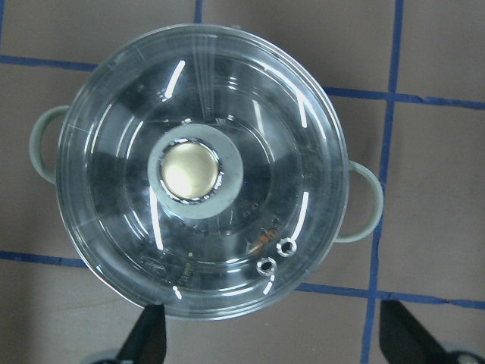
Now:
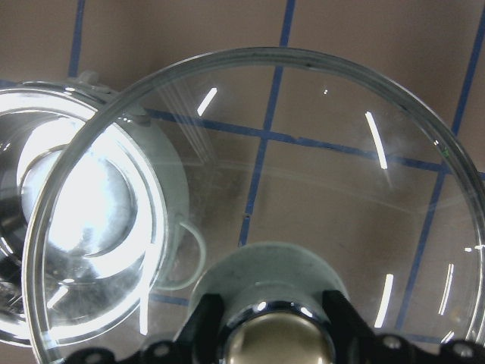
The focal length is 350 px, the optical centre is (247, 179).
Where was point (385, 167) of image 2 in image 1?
out of view
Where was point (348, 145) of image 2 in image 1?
[481, 99]
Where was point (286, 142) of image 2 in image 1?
[414, 103]
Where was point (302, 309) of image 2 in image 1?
moved
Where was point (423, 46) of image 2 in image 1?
out of view
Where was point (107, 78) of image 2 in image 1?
hidden
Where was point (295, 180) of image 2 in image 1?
[428, 142]
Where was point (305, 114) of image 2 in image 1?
[430, 73]
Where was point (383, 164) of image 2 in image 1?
out of view
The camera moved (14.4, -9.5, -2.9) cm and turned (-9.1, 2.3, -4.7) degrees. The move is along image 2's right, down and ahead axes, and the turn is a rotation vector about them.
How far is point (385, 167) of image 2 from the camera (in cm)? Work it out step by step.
In image 1: out of view, so can't triangulate
Depth by eye ≈ 43.4 cm
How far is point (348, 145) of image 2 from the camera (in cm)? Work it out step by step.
In image 1: (481, 99)
Lens distortion: small
Without the rotation = (481, 99) rotated by (9.1, -2.3, 4.7) degrees = (479, 61)
Parallax in x = 479 − 348 = 131 px
Pixels from centre = 479 − 247 = 232 px
Depth = (focal length × move right − pixels from centre × move ahead) / parallax = (350 × 14.4 − 232 × (-2.9)) / 131 = (5040 − (-672.8)) / 131 = 5712.8 / 131 = 43.6 cm
